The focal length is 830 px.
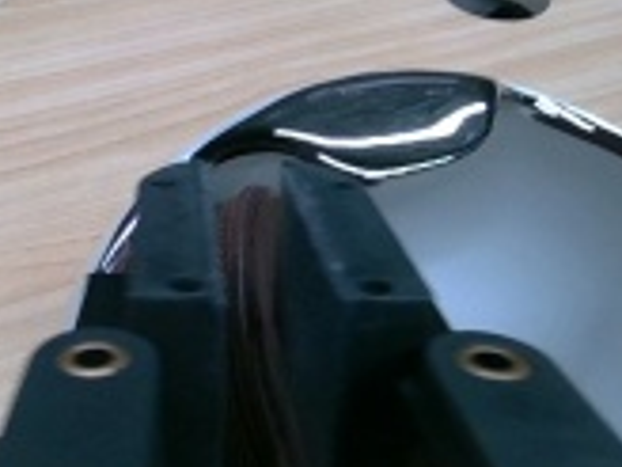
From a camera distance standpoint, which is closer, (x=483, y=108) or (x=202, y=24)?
(x=483, y=108)

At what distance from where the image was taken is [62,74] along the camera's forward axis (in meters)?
0.335

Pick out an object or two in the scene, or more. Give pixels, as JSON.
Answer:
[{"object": "thin brown disc", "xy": [252, 301]}]

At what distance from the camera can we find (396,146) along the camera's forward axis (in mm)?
149

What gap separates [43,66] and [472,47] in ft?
0.608

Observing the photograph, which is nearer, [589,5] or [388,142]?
[388,142]

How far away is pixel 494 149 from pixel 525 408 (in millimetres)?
124

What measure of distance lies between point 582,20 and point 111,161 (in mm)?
223

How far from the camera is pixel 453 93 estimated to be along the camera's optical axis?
158mm

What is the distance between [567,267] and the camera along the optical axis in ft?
0.660

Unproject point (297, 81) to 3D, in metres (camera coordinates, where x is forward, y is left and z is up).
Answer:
(0.345, 0.007, 0.063)

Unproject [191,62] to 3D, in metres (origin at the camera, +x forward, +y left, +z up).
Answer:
(0.346, 0.052, 0.073)

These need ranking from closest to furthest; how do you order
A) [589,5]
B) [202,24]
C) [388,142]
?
1. [388,142]
2. [202,24]
3. [589,5]

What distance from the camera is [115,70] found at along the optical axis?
339 mm

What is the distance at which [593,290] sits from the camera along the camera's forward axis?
199 millimetres

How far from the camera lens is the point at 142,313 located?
0.076 meters

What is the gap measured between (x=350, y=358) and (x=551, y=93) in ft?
0.973

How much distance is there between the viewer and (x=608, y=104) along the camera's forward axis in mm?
350
